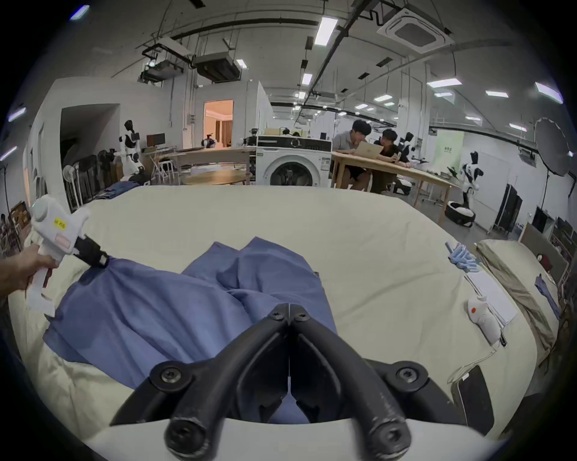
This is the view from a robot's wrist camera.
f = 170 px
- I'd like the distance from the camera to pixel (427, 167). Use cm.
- 340 centimeters
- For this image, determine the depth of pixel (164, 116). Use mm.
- 3800 millimeters
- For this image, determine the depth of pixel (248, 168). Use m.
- 1.50 meters
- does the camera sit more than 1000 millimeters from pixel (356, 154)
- yes
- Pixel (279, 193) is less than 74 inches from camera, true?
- yes
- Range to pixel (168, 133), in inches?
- 166 inches
